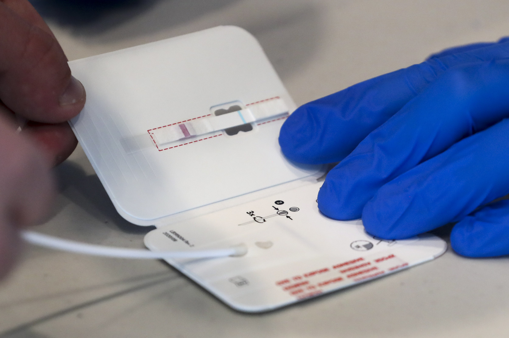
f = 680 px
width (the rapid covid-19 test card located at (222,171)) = 7 cm
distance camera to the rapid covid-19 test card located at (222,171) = 23 cm
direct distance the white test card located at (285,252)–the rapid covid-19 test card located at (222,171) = 4 cm
